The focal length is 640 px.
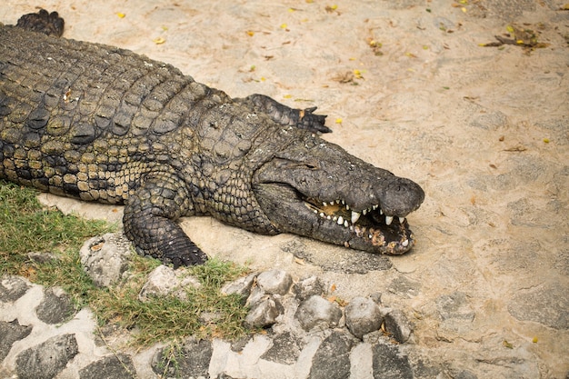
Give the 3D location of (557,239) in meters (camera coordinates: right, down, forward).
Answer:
(2.16, 0.39, 5.02)

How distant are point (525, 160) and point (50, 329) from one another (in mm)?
4391

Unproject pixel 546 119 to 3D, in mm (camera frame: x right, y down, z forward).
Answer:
(2708, -723, 6562)

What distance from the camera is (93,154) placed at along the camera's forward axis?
5.46m

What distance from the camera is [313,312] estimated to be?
14.3 ft

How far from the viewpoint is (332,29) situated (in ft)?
26.2

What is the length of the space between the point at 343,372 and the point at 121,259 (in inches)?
74.9

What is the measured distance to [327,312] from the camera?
435cm

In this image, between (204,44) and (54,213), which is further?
(204,44)

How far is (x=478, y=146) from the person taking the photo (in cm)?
624

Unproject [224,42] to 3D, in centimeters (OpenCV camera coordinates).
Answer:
(-72, -178, 768)

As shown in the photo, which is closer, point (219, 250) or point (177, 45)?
point (219, 250)

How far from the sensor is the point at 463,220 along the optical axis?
5324 millimetres

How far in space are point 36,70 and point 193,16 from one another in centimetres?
279

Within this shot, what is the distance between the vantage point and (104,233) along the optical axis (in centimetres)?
530

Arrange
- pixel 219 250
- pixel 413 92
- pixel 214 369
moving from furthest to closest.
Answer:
pixel 413 92 → pixel 219 250 → pixel 214 369

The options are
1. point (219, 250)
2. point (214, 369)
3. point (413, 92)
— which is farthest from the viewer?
point (413, 92)

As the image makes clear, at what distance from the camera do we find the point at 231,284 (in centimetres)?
470

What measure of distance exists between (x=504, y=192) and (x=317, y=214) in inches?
70.2

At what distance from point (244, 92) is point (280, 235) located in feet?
7.31

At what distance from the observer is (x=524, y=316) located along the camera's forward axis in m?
4.31

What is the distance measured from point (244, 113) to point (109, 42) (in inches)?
112

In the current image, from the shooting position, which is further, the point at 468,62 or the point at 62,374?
the point at 468,62
